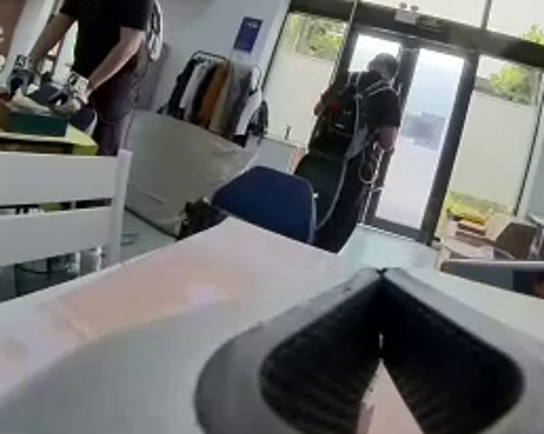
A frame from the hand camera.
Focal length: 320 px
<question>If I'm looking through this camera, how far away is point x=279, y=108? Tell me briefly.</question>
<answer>Maybe 4.00 m.</answer>
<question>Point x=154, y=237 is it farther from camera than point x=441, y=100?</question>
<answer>No</answer>
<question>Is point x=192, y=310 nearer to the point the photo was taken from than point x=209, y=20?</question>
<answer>Yes</answer>
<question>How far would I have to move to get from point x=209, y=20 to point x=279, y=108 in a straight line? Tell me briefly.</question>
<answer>Best guess: 1.57 m.</answer>
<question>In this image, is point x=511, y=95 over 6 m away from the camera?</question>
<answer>No</answer>
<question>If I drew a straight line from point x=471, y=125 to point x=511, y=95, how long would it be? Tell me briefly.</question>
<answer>I get 0.63 m.</answer>
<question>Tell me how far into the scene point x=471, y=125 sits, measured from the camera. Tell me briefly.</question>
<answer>It's 3.07 m away.</answer>
